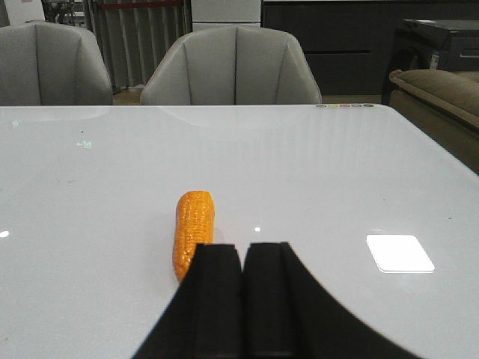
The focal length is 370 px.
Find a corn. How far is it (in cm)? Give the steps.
Pixel: (195, 209)
Endpoints: (175, 234), (212, 237)
Size in the image = sqrt((212 - 175)^2 + (237 - 234)^2) = 37 px
Physical size: about 3.7 cm
Depth = focal length * physical size / size in the image = 370 * 3.7 / 37 = 37.0 cm
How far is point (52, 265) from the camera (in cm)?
38.1
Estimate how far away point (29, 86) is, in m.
1.15
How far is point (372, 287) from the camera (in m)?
0.35
